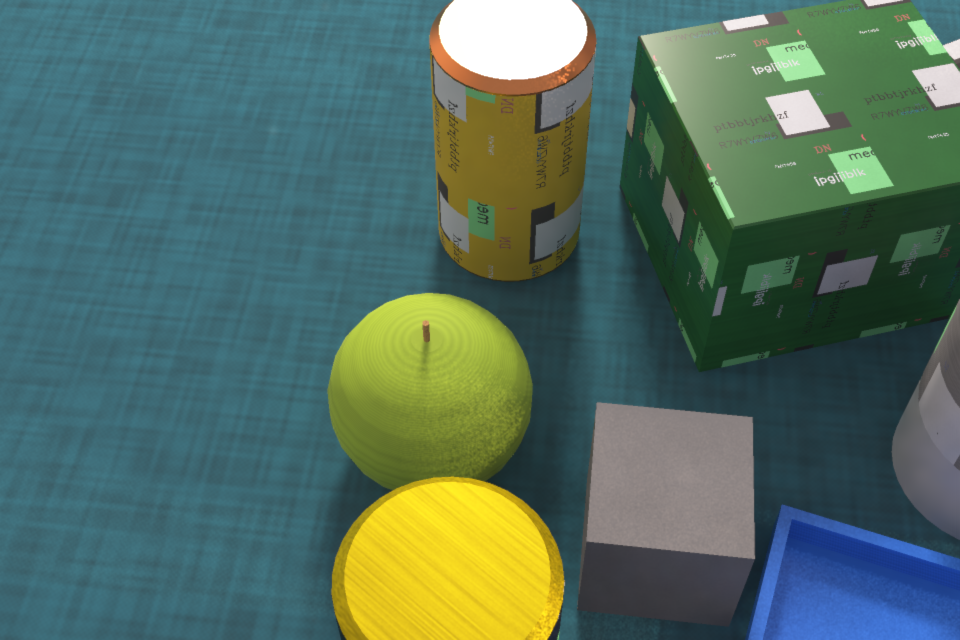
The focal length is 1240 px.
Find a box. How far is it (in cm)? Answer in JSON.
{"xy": [797, 177], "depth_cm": 47.5}
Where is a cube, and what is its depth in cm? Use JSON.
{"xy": [667, 514], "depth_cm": 43.1}
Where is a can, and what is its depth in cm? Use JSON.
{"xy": [511, 132], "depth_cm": 48.7}
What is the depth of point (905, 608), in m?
0.468
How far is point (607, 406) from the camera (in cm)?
45.8
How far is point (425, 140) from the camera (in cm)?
62.2
